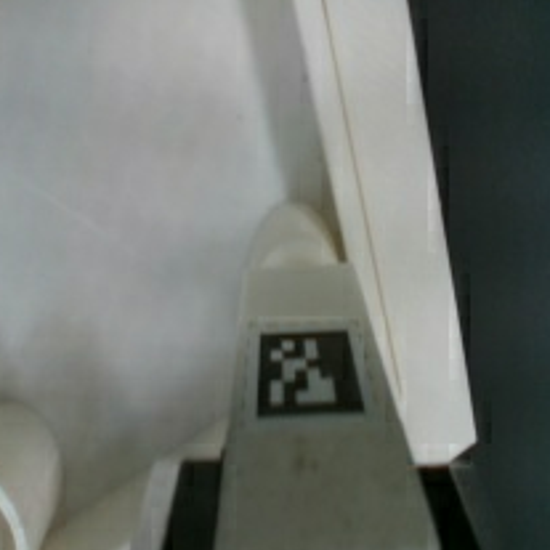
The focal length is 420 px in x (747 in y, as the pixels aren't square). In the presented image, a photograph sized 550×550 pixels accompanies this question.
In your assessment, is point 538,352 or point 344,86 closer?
point 344,86

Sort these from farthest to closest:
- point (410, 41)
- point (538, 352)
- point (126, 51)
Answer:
1. point (538, 352)
2. point (126, 51)
3. point (410, 41)

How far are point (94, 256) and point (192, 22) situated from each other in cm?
5.9

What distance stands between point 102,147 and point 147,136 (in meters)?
0.016

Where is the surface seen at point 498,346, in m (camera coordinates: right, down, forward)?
(0.088, 0.016, 0.165)

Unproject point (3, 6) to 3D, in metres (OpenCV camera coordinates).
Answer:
(-0.087, -0.049, 0.136)

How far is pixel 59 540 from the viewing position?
0.549ft

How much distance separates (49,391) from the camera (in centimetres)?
16.2

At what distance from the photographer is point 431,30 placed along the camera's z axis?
142 mm

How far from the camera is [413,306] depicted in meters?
0.130

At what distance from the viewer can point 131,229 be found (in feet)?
0.495

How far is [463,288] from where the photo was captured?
0.527 feet

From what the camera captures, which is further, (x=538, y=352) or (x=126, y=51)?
(x=538, y=352)

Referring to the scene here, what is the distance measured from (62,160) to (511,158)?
6.25 inches

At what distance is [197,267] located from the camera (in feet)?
0.504

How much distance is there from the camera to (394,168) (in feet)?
0.399

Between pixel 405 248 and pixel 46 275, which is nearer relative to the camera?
pixel 405 248

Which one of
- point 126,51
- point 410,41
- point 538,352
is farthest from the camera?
point 538,352

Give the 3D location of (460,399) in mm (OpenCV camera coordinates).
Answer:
(61, 23, 138)

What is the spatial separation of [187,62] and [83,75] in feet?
0.112

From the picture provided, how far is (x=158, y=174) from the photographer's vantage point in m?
0.147

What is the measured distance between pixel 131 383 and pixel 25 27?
0.254 ft

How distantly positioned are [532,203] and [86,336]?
16.8cm
